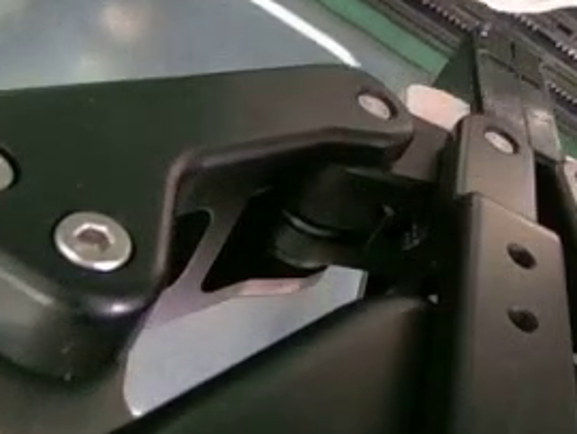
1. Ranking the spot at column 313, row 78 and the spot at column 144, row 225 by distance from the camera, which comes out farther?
The spot at column 313, row 78, it's more distant.
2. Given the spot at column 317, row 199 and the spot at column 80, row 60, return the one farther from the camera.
I think the spot at column 80, row 60.
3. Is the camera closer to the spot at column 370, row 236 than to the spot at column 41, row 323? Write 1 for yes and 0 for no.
0
